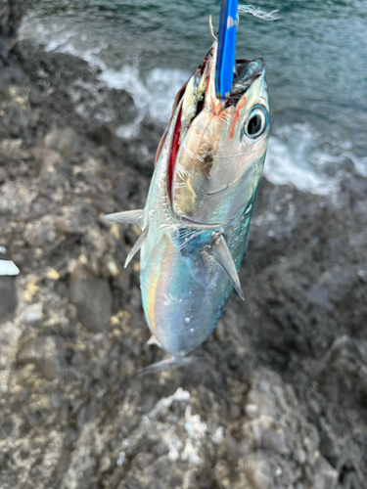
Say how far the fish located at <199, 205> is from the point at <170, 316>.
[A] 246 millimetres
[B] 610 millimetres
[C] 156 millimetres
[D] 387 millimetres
C
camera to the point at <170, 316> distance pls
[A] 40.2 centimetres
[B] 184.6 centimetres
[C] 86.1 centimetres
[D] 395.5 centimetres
A
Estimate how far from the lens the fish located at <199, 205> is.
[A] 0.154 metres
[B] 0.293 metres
B
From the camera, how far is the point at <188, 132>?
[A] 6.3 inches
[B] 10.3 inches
B
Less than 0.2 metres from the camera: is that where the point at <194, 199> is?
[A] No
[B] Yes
A
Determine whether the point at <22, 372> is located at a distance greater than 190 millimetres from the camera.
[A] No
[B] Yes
B
